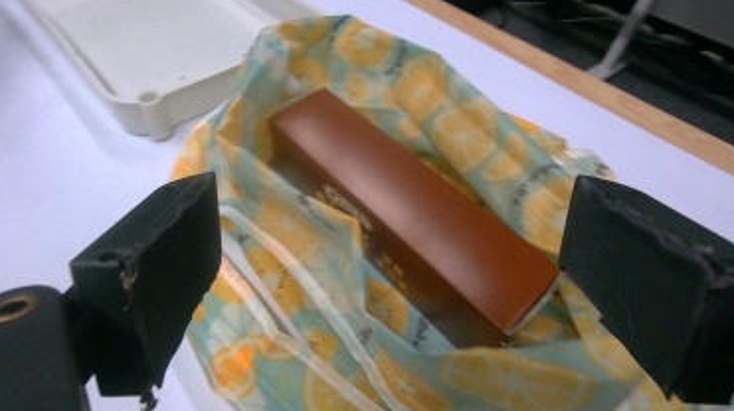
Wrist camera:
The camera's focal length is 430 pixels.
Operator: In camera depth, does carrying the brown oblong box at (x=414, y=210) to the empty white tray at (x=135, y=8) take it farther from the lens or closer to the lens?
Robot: Farther.
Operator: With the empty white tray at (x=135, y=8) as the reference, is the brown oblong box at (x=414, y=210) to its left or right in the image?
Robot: Right.
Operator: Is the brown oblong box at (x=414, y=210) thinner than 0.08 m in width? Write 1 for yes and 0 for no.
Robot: 1
